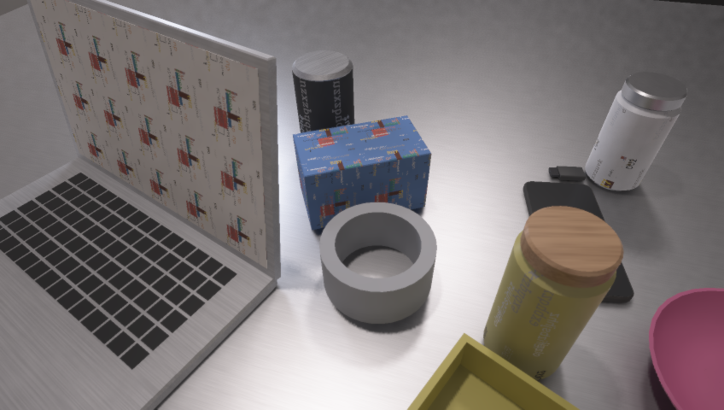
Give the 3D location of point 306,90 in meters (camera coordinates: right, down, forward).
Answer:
(-0.059, -0.121, 0.461)

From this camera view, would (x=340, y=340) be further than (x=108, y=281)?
No

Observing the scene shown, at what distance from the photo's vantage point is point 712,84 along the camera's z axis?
2.170 ft

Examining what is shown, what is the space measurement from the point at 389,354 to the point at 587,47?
0.68 m

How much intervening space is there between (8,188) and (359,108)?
445 mm

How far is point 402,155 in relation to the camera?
1.402 ft

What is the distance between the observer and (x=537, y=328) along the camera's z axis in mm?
288

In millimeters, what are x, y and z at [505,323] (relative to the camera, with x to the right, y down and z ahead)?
(102, 85, 311)

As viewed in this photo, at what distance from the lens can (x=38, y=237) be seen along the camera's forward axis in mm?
439

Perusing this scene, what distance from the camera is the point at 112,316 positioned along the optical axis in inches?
14.72

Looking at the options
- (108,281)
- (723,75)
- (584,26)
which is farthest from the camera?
(584,26)

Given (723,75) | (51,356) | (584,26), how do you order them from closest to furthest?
(51,356)
(723,75)
(584,26)

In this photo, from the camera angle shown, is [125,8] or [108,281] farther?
[108,281]

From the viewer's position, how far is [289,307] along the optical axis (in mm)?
392

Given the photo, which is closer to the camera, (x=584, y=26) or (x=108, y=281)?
(x=108, y=281)

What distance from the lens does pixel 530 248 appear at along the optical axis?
0.861 feet

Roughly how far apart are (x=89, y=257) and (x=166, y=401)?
0.17 meters

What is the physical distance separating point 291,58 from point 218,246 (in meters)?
0.43

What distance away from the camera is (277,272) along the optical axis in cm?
39.7

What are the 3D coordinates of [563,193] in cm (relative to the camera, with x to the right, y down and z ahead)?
(22.3, -1.3, 48.1)

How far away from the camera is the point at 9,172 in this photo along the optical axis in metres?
0.54

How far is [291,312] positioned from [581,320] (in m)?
0.23

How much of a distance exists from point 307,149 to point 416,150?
108mm
